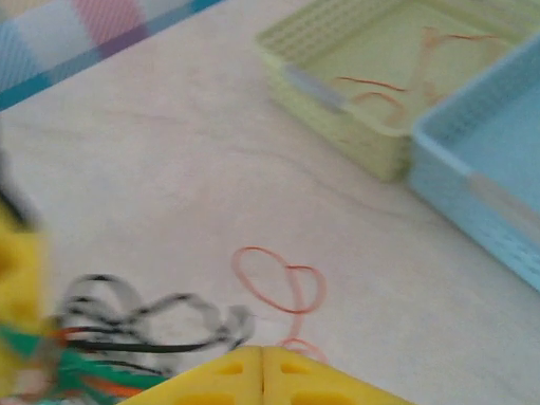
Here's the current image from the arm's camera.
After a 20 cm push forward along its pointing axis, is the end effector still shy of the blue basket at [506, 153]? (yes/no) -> Yes
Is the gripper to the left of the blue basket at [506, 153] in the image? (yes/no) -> Yes
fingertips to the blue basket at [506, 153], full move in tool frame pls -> Right 25.0 cm / down 5.8 cm / forward 33.4 cm
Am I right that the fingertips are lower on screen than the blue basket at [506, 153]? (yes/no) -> Yes
